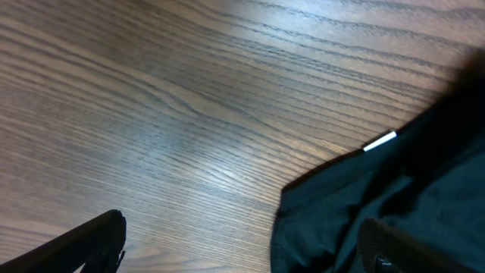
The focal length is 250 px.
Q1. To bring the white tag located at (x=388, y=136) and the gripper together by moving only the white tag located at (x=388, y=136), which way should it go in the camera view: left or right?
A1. left

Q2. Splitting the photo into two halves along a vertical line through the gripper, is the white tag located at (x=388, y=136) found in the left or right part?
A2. right

